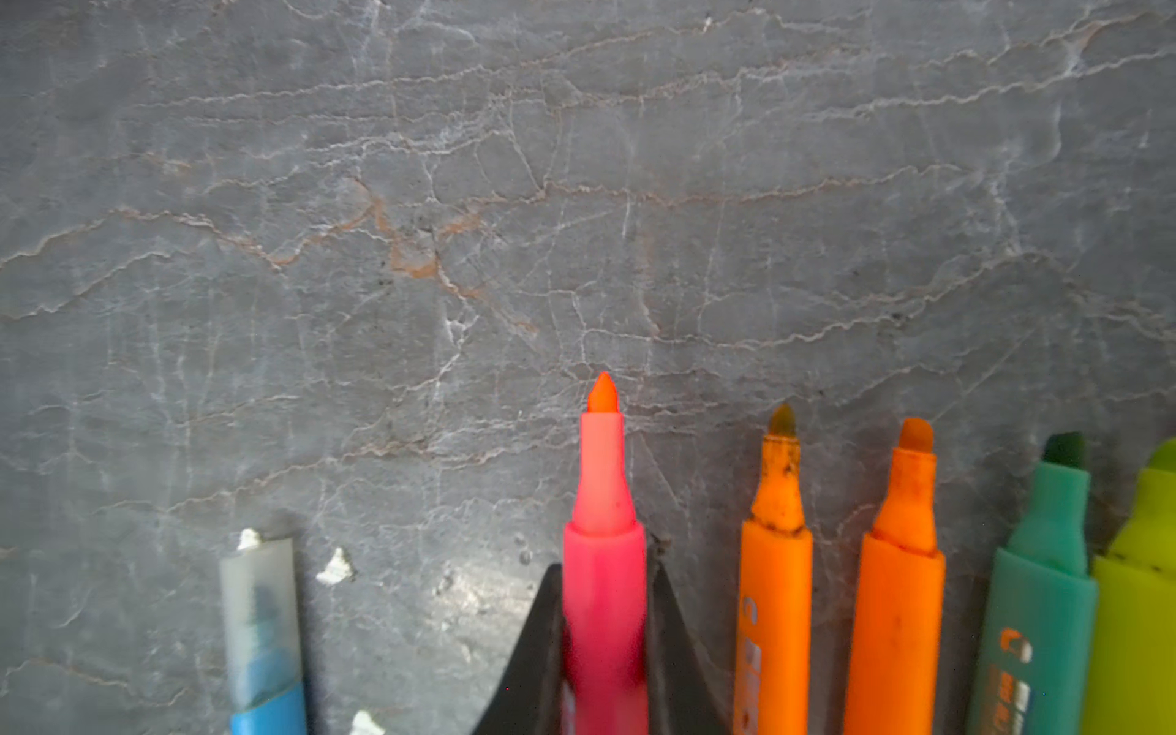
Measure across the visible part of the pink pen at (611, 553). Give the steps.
True size ≈ 1.4 cm
Endpoints: (564, 554), (645, 553)
Size in pixels = sqrt((645 - 564)^2 + (554 - 553)^2) = 81 px
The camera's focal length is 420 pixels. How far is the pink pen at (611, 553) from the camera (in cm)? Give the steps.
Depth = focal length * true size / size in pixels = 420 * 1.4 / 81 = 7.3 cm
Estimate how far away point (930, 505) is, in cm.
9.0
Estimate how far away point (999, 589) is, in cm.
9.0
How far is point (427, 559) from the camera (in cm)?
11.5
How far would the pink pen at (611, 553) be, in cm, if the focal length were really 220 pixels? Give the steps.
Depth = focal length * true size / size in pixels = 220 * 1.4 / 81 = 3.8 cm
